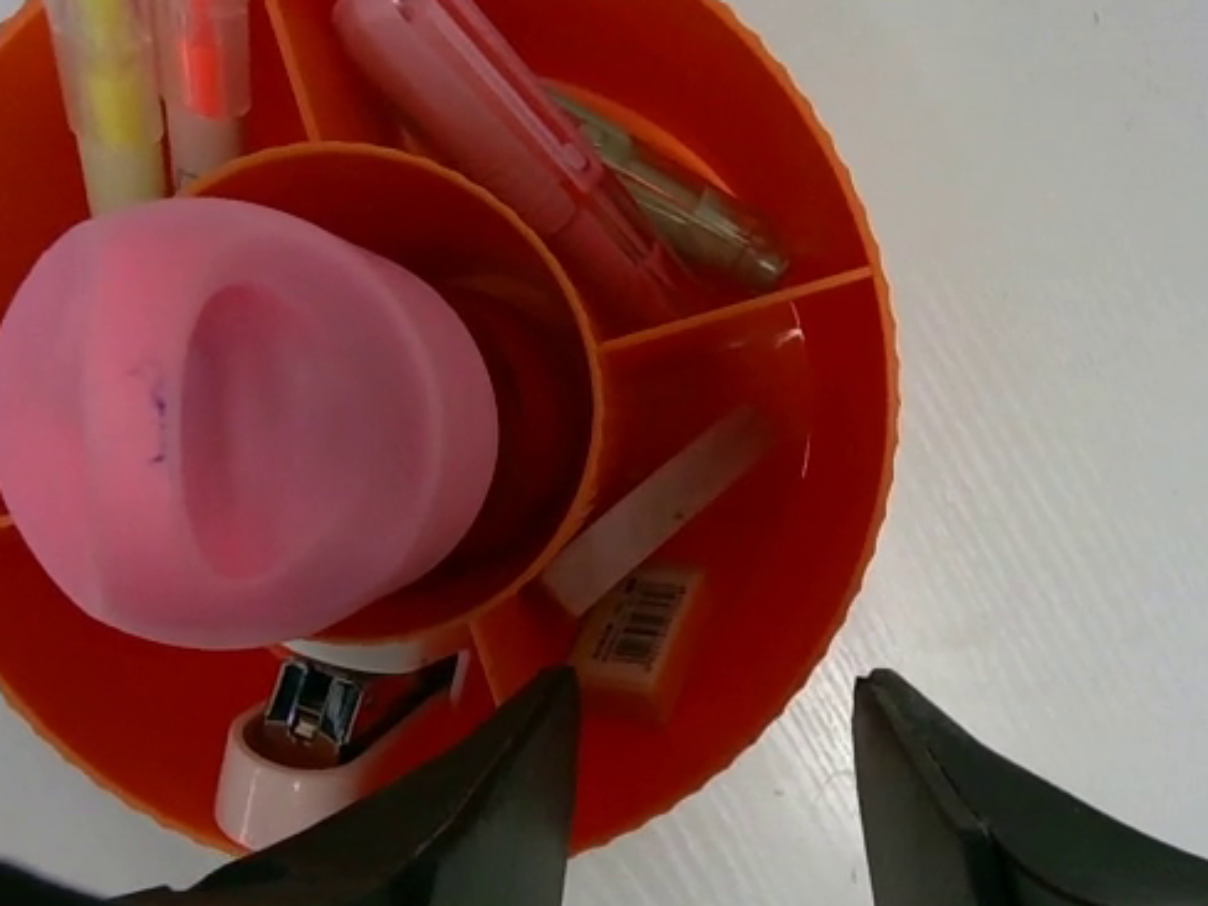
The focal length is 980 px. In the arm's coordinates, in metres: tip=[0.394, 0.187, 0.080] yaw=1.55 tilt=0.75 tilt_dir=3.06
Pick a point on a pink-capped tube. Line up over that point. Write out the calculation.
Pink-capped tube: at (233, 417)
Where the gripper would land: (708, 655)
Error right in the image ≈ -0.044 m
Error up in the image ≈ 0.040 m
Image right, in the arm's axes = (cos(yaw), sin(yaw)) = (cos(1.55), sin(1.55)) = (0.021, 1.000)
Image up, in the arm's axes = (-sin(yaw), cos(yaw)) = (-1.000, 0.021)
Move = error right · image right + error up · image up = -0.044 · (0.021, 1.000) + 0.040 · (-1.000, 0.021) = (-0.041, -0.043) m
Target = tip + move = (0.394, 0.187) + (-0.041, -0.043) = (0.353, 0.144) m
Length of the move = √((-0.041)² + (-0.043)²) = 0.059 m
Lined up before moving (within 0.02 m)? 0.059 ≥ 0.02, so no
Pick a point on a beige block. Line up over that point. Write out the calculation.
Beige block: at (637, 634)
Where the gripper would land: (708, 655)
Error right in the image ≈ -0.012 m
Error up in the image ≈ 0.005 m
Image right, in the arm's axes = (cos(yaw), sin(yaw)) = (cos(1.55), sin(1.55)) = (0.021, 1.000)
Image up, in the arm's axes = (-sin(yaw), cos(yaw)) = (-1.000, 0.021)
Move = error right · image right + error up · image up = -0.012 · (0.021, 1.000) + 0.005 · (-1.000, 0.021) = (-0.005, -0.012) m
Target = tip + move = (0.394, 0.187) + (-0.005, -0.012) = (0.389, 0.175) m
Length of the move = √((-0.005)² + (-0.012)²) = 0.013 m
Lined up before moving (within 0.02 m)? 0.013 < 0.02, so yes
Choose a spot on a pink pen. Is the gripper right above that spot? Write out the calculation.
Pink pen: at (496, 117)
Where the gripper would land: (708, 655)
Error right in the image ≈ -0.033 m
Error up in the image ≈ 0.089 m
Image right, in the arm's axes = (cos(yaw), sin(yaw)) = (cos(1.55), sin(1.55)) = (0.021, 1.000)
Image up, in the arm's axes = (-sin(yaw), cos(yaw)) = (-1.000, 0.021)
Move = error right · image right + error up · image up = -0.033 · (0.021, 1.000) + 0.089 · (-1.000, 0.021) = (-0.090, -0.031) m
Target = tip + move = (0.394, 0.187) + (-0.090, -0.031) = (0.304, 0.156) m
Length of the move = √((-0.090)² + (-0.031)²) = 0.095 m
Lined up (within 0.02 m)? 0.095 ≥ 0.02, so no
